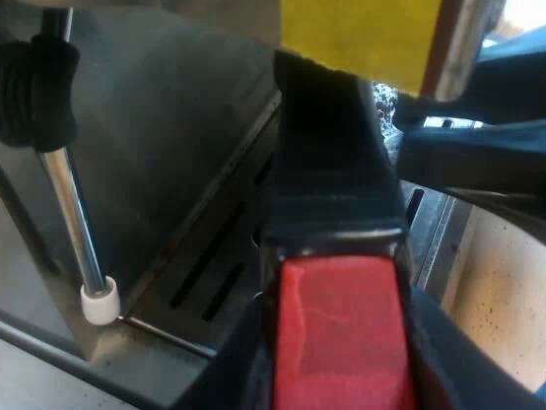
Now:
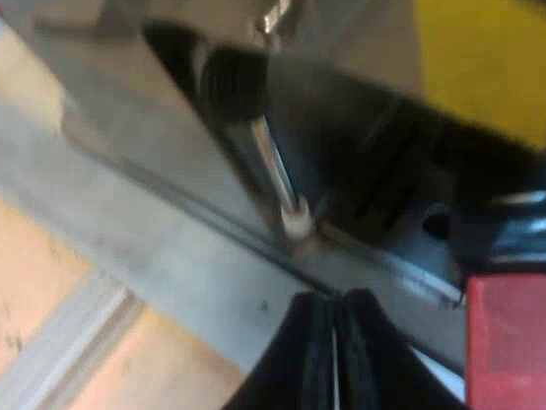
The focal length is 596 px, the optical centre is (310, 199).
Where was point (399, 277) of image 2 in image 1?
hidden
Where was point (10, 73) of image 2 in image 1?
out of view
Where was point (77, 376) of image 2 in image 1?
out of view
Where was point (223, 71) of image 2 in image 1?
[13, 71]
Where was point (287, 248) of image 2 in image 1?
[85, 350]
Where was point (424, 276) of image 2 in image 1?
hidden
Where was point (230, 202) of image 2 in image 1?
[10, 295]
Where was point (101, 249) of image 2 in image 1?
out of view
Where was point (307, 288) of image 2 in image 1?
[111, 397]
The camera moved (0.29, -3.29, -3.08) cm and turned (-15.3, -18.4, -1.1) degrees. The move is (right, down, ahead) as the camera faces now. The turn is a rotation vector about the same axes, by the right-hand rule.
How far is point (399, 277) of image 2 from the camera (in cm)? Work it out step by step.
Same point in image 1: hidden, so can't triangulate
Depth ~ 27.4 cm
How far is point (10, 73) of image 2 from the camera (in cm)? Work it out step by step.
Same point in image 1: out of view, so can't triangulate
Depth ~ 39.5 cm
